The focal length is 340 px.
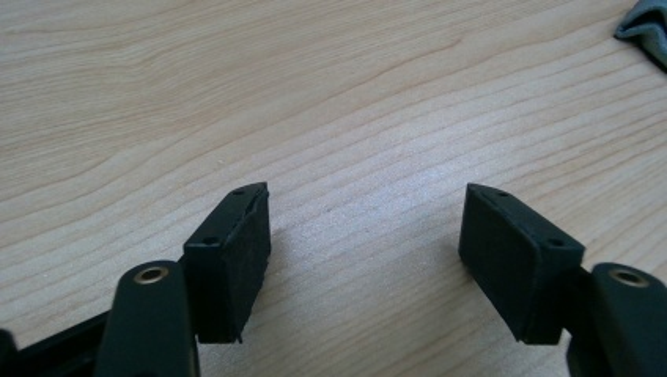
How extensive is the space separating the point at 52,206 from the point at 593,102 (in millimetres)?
209

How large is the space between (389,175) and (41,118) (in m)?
0.139

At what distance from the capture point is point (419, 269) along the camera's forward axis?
4.13 inches

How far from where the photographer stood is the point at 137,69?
150mm

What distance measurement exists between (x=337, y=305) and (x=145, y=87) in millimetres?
121

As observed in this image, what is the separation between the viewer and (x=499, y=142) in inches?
5.10

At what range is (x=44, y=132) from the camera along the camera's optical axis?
0.132 meters

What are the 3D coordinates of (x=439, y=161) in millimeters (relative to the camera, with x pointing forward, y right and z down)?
(125, 39, -10)

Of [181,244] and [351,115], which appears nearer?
[181,244]

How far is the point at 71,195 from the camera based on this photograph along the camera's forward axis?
0.118 m

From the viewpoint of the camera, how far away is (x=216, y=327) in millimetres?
66

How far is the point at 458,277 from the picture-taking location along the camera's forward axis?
104 mm

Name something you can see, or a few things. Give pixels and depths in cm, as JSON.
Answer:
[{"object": "cloth", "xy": [645, 24], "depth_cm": 15.6}]

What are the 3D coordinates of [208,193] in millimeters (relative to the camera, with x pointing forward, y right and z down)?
(118, -43, 2)

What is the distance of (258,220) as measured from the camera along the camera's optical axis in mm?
83

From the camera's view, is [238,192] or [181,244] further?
[181,244]

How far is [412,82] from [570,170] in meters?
0.069
